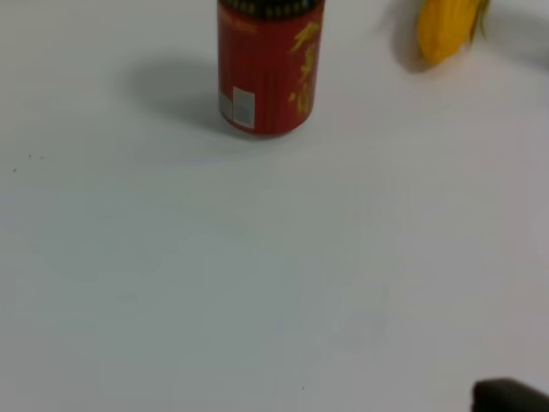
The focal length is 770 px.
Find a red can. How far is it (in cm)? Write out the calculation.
Position in the image: (269, 37)
Opposite edges: (217, 36), (321, 36)
Size in the image = 321 - 217 = 104 px
Actual size ≈ 6.1 cm
Distance from the camera = focal length * actual size / size in the image = 770 * 6.1 / 104 = 45.2 cm
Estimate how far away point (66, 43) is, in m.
0.575
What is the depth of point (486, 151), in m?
0.493
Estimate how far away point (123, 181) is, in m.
0.486
